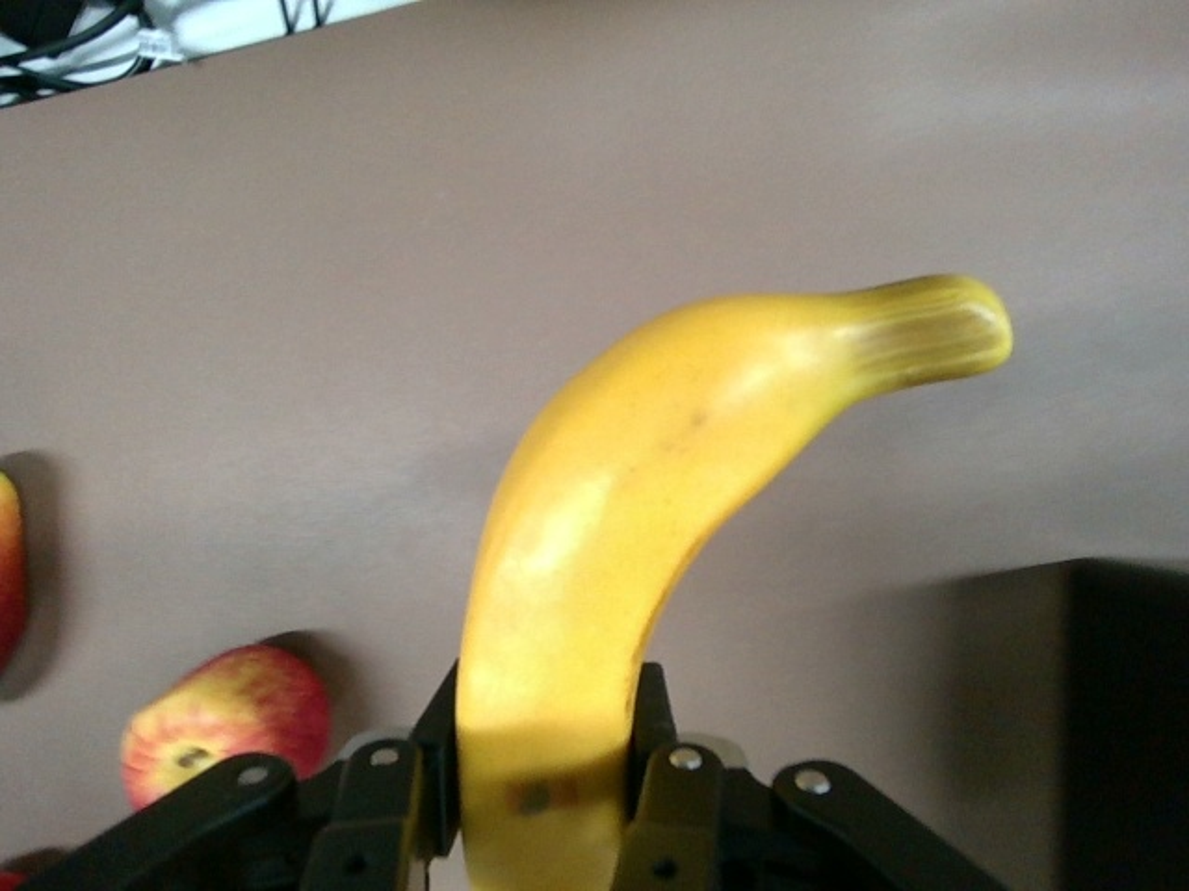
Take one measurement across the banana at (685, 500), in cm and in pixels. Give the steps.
Real size: about 10.8 cm
Edge pixels: (461, 799), (842, 293)
Size in pixels = sqrt((842 - 461)^2 + (799 - 293)^2) = 633 px
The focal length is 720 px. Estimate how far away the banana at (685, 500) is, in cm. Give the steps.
Distance from the camera = focal length * real size / size in pixels = 720 * 10.8 / 633 = 12.3 cm
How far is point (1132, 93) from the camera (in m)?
0.294
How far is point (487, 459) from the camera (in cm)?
32.3
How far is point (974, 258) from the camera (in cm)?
30.0
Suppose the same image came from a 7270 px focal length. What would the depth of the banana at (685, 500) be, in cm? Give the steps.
Distance from the camera = focal length * real size / size in pixels = 7270 * 10.8 / 633 = 124.0 cm
